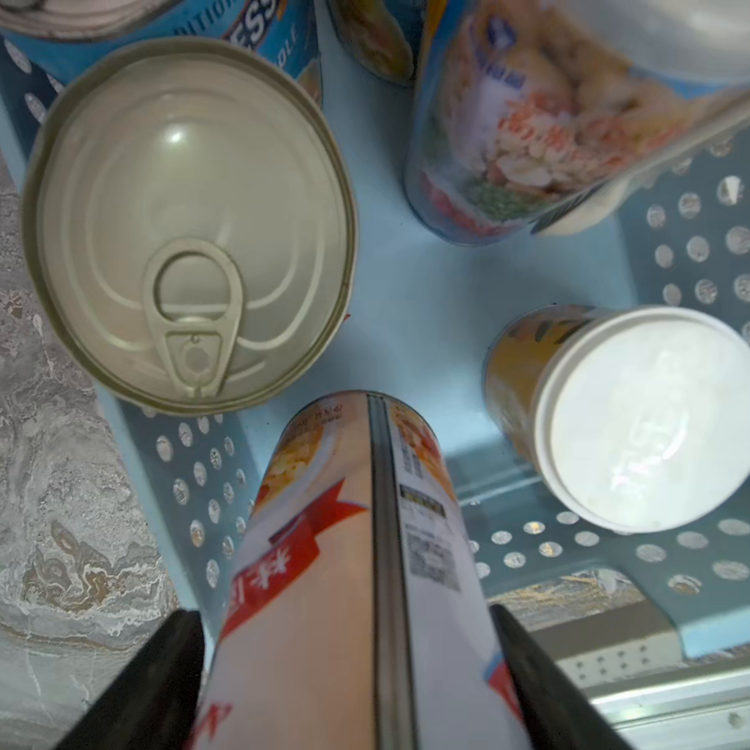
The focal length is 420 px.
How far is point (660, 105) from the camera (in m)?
0.068
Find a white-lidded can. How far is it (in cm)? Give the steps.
Pixel: (629, 399)
Opposite edges: (625, 532), (627, 310)
Size in the image = sqrt((627 - 625)**2 + (532 - 310)**2) = 222 px
Physical size ~ 6.2 cm
Depth = focal length * physical size / size in the image = 420 * 6.2 / 222 = 11.7 cm
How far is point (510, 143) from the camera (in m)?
0.091
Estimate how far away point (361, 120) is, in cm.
18.3
